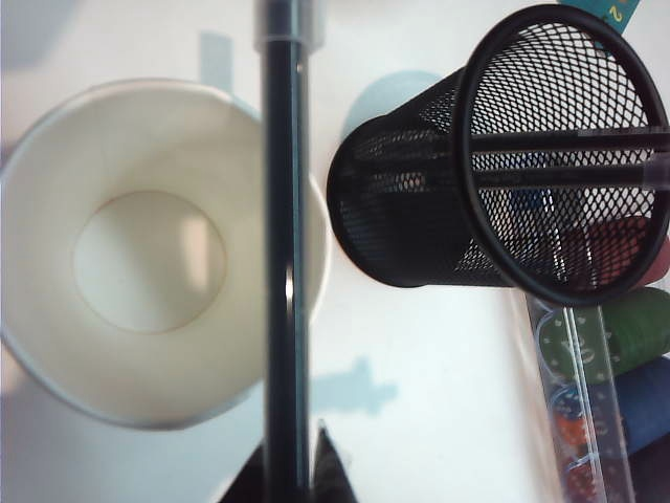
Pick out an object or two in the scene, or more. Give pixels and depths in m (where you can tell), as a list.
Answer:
- pen container [419, 220]
- paper cup [147, 252]: 0.176 m

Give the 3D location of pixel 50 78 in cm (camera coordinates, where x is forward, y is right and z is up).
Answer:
(17.1, -10.4, 6.1)

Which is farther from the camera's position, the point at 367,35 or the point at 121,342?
the point at 367,35

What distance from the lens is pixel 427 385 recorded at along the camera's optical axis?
231 mm

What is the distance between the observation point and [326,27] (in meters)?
0.217

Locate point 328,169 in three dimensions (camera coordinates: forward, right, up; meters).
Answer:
(0.215, -0.006, 0.036)

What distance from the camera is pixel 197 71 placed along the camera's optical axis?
19.2 centimetres

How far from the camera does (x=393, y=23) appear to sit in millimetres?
232

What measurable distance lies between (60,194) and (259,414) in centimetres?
11.7

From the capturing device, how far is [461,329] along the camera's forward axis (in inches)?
9.48

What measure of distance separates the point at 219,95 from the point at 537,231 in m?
0.124

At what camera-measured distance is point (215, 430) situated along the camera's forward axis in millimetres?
188

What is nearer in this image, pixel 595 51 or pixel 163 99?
pixel 163 99

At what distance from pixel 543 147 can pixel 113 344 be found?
161mm

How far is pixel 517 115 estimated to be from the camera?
18.4cm

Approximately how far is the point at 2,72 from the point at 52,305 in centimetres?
9.5

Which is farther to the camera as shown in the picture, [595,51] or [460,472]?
[460,472]

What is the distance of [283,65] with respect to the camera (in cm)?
7.4
